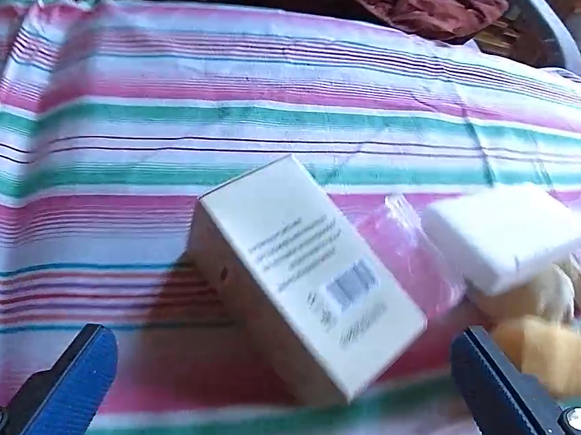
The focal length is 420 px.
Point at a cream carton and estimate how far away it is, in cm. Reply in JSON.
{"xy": [310, 278], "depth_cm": 16.2}
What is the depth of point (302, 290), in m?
0.159
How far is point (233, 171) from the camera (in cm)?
24.1
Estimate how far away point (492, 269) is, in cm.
17.5
